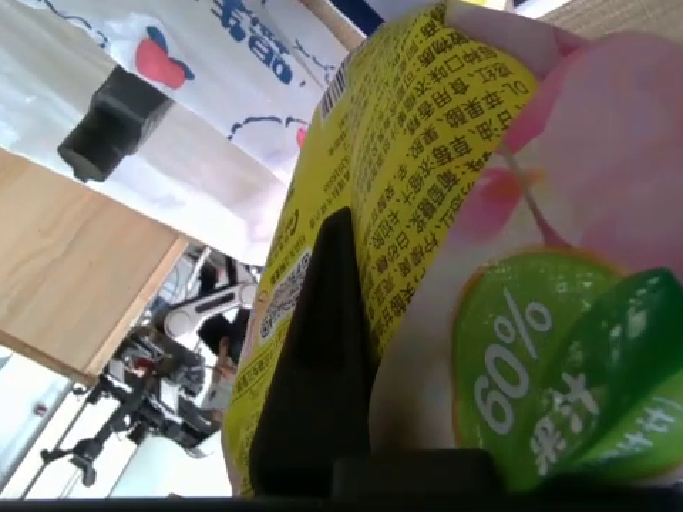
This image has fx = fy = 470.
Give me the depth of point <127, 364>. Roughly is fine. Answer: 1746 millimetres.
Now determine: point <343, 241> or point <37, 340>, which is farther from the camera? Answer: Point <37, 340>.
Is point <167, 396> nearer to the point the photo was taken from than point <460, 138>? Answer: No.
Measure how far point <343, 241> and point <323, 216> are from each other. Roughly is fine. Answer: 20 millimetres.
Order point <323, 216> and point <144, 376> by distance to the camera: which is closest? Answer: Point <323, 216>.
Checking: how far is point <167, 396> from point <144, 376>? Roughly is fine. Answer: 149 millimetres.
